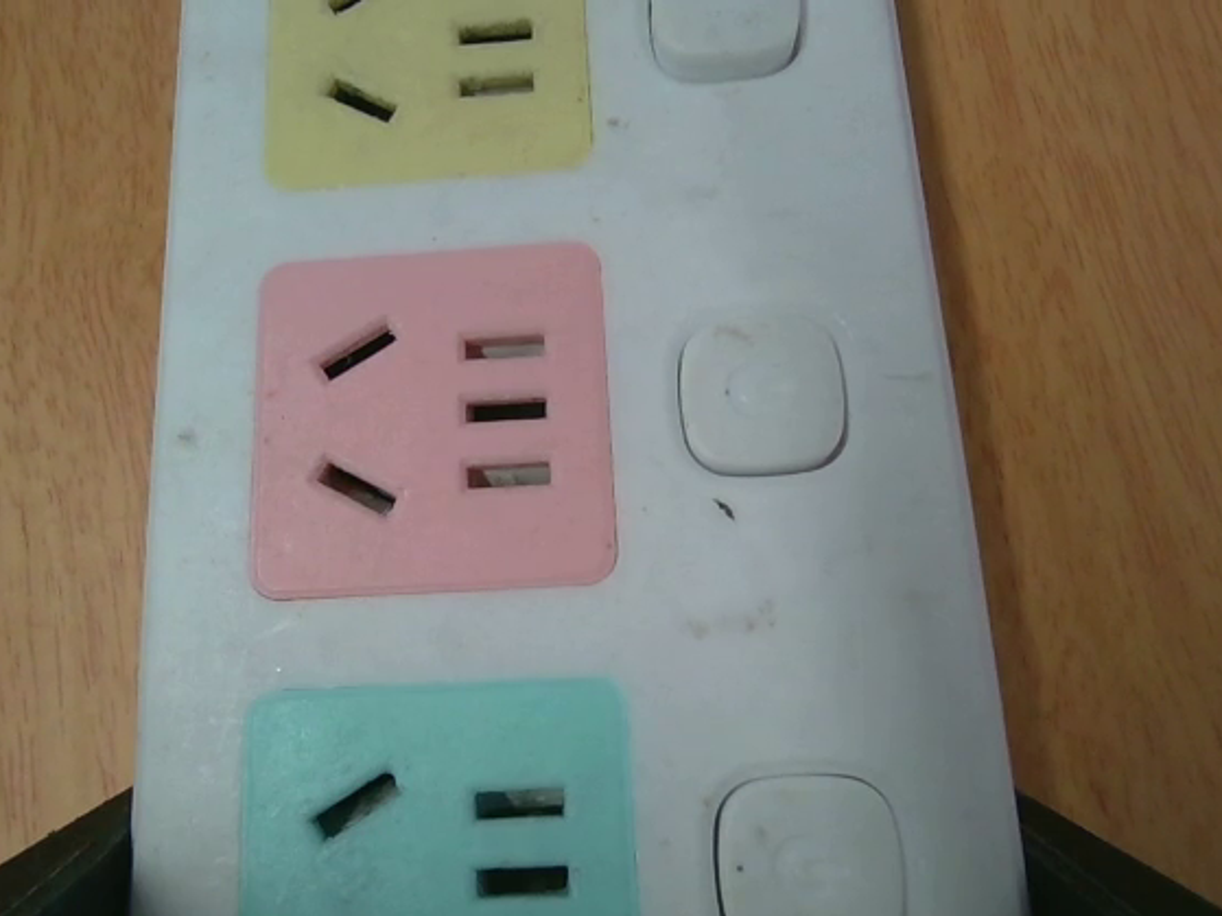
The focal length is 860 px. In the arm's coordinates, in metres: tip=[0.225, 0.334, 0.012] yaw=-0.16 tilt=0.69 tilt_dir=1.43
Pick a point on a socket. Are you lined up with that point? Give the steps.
Socket: pixel (442, 884)
Spot straight below the gripper: (569, 823)
Offset right in the picture ≈ -0.010 m
Offset up in the picture ≈ -0.003 m
Picture right, in the arm's axes = (cos(yaw), sin(yaw)) = (cos(-0.16), sin(-0.16)) = (0.987, -0.159)
Picture up, in the arm's axes = (-sin(yaw), cos(yaw)) = (0.159, 0.987)
Move = offset right × picture right + offset up × picture up = -0.010 × (0.987, -0.159) + (-0.003) × (0.159, 0.987) = (-0.010, -0.001) m
New position = tip + move = (0.225, 0.334) + (-0.010, -0.001) = (0.215, 0.333) m
Length of the move = √((-0.010)² + (-0.001)²) = 0.010 m
Lined up (within 0.02 m)? 0.010 < 0.02, so yes
